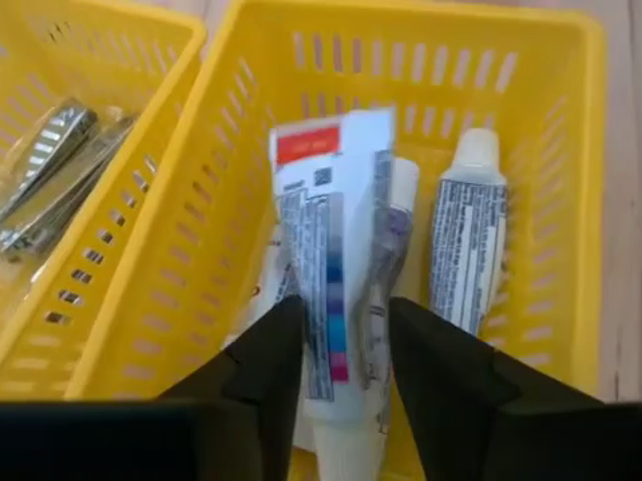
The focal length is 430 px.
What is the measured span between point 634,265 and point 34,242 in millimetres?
229

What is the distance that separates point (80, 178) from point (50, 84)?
5.4cm

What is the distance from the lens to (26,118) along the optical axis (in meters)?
0.193

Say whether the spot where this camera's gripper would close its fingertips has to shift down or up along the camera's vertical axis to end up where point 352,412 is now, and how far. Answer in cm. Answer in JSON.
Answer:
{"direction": "down", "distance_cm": 2.5}

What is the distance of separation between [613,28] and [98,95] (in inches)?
9.06

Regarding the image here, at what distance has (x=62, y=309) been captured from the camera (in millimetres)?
118

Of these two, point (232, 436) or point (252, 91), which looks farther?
point (252, 91)

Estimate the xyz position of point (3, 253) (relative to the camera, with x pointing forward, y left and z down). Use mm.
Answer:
(176, 134, 5)

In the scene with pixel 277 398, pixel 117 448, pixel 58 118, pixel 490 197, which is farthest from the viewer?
pixel 58 118

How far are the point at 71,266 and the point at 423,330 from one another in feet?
0.309

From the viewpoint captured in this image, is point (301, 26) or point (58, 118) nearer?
point (301, 26)

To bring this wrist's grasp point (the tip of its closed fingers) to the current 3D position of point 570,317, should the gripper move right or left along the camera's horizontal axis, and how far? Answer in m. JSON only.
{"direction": "right", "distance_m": 0.048}

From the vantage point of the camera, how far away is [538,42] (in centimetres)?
13.0

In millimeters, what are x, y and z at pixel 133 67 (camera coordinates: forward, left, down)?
(166, 73, -68)

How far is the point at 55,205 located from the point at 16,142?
0.142 feet

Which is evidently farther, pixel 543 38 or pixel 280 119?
pixel 280 119

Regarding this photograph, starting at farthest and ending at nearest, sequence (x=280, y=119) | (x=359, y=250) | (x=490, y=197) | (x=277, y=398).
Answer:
(x=280, y=119) > (x=490, y=197) > (x=359, y=250) > (x=277, y=398)

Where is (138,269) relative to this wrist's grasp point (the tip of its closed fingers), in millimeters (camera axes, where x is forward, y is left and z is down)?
(3, 55, -13)

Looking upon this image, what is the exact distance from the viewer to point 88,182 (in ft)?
0.587

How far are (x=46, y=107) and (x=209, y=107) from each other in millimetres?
117

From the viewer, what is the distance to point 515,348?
0.381 feet

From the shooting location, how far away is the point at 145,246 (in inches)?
4.47

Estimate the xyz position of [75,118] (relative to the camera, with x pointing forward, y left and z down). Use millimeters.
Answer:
(192, 111, -55)

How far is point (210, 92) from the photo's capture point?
0.132 m

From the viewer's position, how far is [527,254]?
0.409ft

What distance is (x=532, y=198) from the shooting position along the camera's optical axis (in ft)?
0.426

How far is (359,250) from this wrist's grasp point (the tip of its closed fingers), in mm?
18
